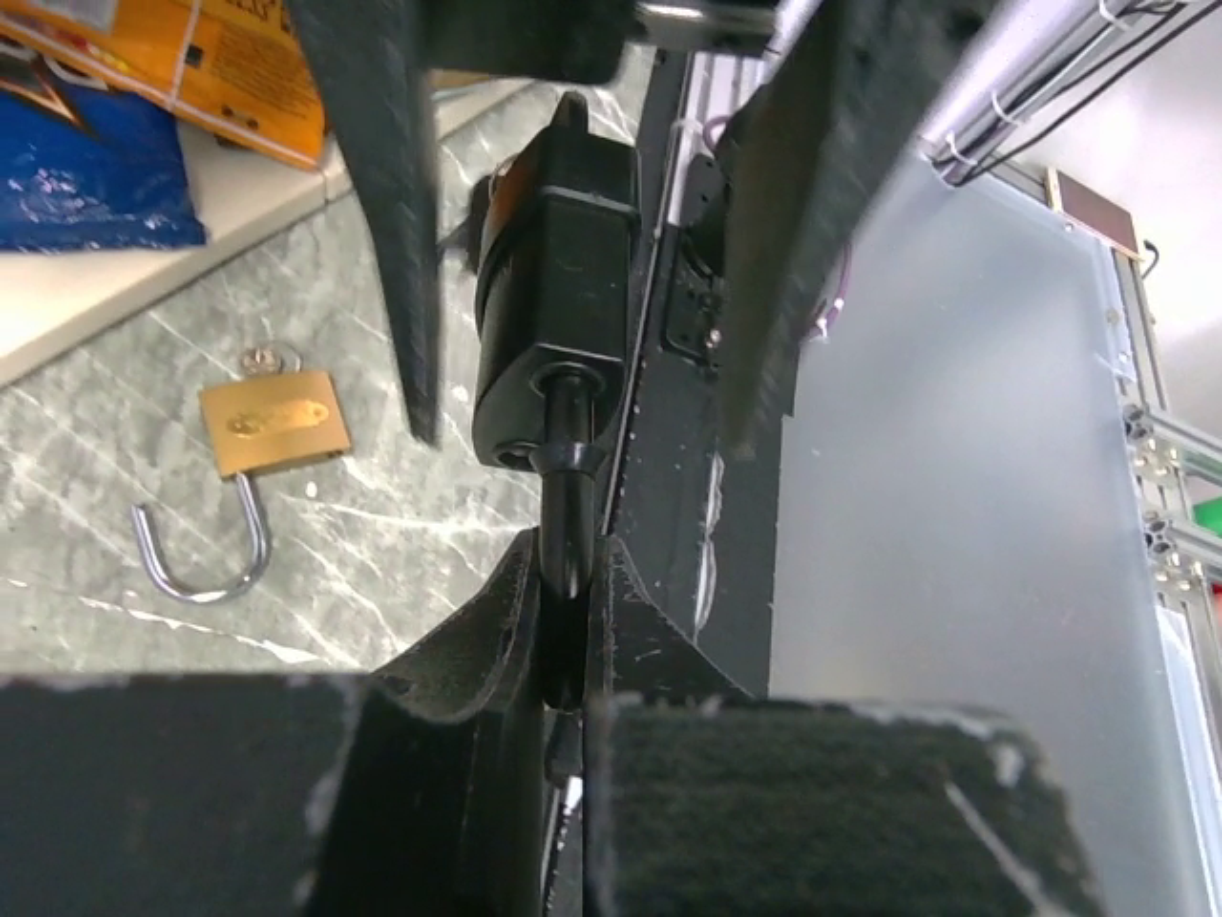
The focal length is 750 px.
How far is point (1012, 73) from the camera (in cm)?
69.8
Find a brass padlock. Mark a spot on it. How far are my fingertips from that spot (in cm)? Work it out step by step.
Where the fingertips would meet: pixel (578, 552), depth ≈ 14.9 cm
Brass padlock: pixel (270, 421), depth ≈ 39.4 cm
Ahead = object depth − fingertip depth = 39.4 − 14.9 = 24.5 cm
Right of the fingertips ≈ -17.3 cm
Down from the fingertips ≈ -4.0 cm
Distance = √(ahead² + right² + down²) = √(24.5² + (-17.3)² + (-4.0)²) = 30.3 cm
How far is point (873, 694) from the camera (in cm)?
49.0
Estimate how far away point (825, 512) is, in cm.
53.2
